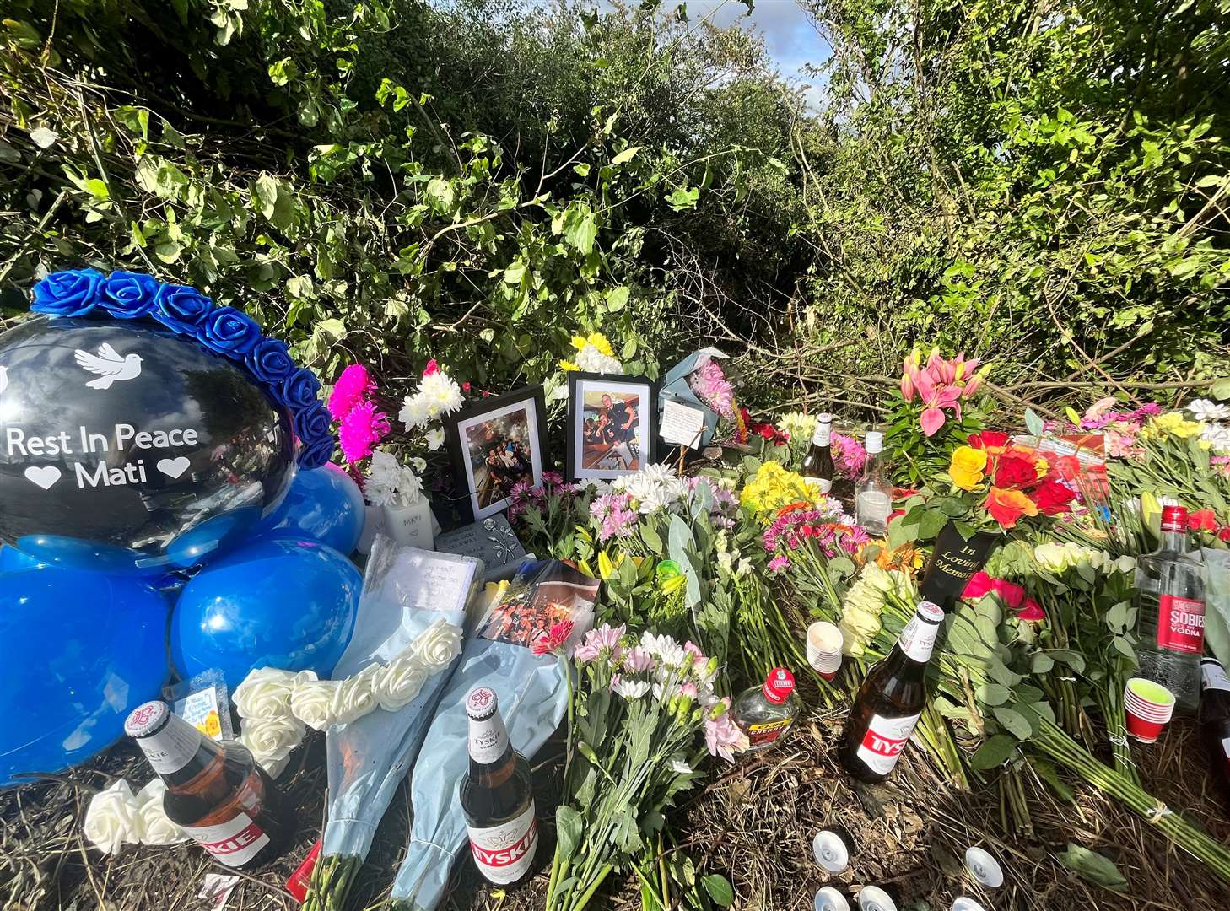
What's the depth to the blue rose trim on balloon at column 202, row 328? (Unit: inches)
The estimated depth of the blue rose trim on balloon at column 202, row 328 from the camera is 29.2in.

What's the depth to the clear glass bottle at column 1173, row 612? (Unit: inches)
The estimated depth of the clear glass bottle at column 1173, row 612 from the camera is 32.9in.

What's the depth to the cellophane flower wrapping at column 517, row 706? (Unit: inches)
The estimated depth of the cellophane flower wrapping at column 517, row 706 from the camera is 30.6in.

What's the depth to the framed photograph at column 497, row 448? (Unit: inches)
The estimated depth of the framed photograph at column 497, row 448 from the camera is 47.4in.

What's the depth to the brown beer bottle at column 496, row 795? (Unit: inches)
The estimated depth of the brown beer bottle at column 496, row 795 from the camera is 25.5in.

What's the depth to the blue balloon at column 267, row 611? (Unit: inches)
The estimated depth of the blue balloon at column 267, row 611 from the camera is 29.1in.

